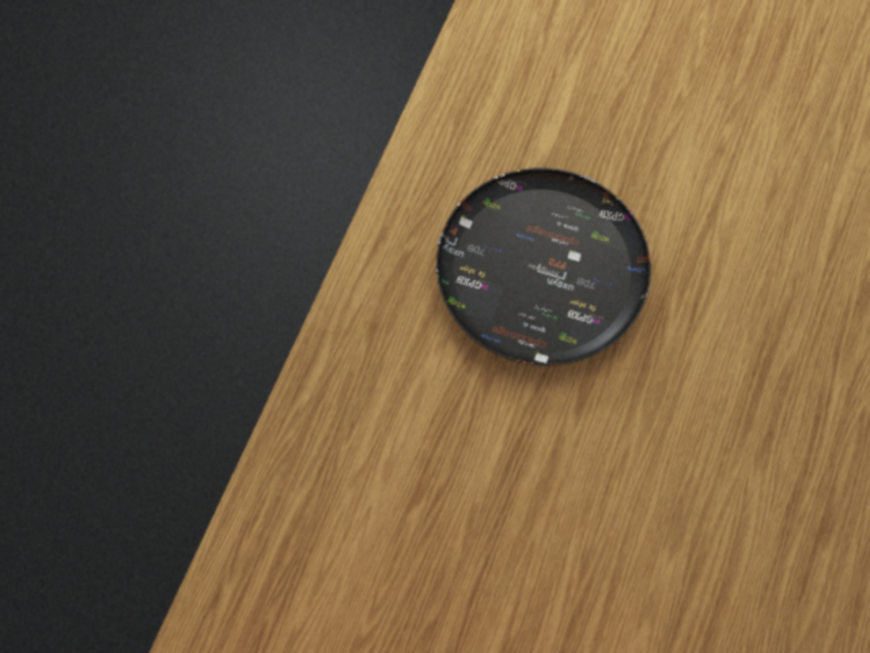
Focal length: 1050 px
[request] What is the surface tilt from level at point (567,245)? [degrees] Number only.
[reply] 0
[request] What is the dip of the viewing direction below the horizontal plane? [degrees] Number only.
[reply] 70
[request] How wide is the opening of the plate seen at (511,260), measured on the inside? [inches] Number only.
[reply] 7
